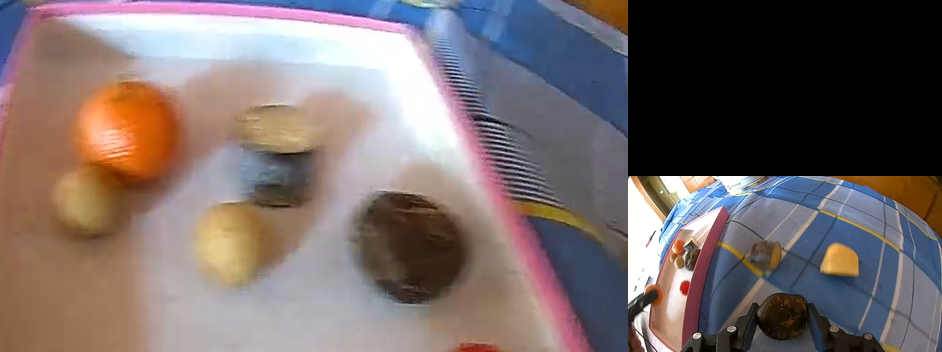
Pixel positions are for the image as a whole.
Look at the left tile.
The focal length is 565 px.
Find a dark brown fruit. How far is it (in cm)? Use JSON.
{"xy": [411, 245], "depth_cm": 19.5}
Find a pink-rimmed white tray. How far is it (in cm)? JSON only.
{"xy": [220, 11], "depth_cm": 24.3}
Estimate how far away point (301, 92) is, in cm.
26.4
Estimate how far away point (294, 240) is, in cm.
21.0
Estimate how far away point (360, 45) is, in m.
0.278
